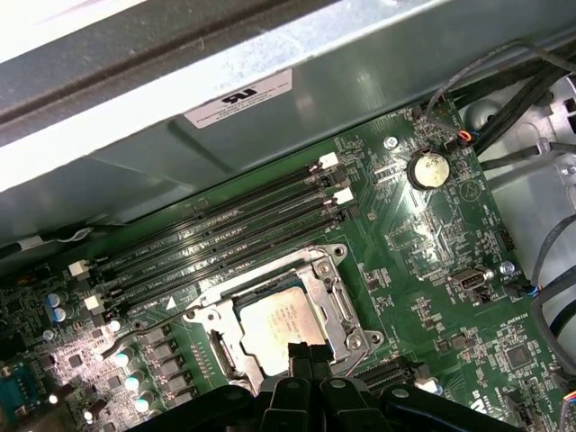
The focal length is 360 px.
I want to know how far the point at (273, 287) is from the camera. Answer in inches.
Depth: 8.1 in.

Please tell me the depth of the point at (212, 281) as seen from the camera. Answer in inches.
The depth is 8.1 in.

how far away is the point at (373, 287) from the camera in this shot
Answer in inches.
I'd estimate 8.2 in.

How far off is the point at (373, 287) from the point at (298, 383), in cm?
~10.6 cm

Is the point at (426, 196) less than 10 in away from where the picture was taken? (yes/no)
Yes

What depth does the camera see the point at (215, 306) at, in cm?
Around 20.1 cm.

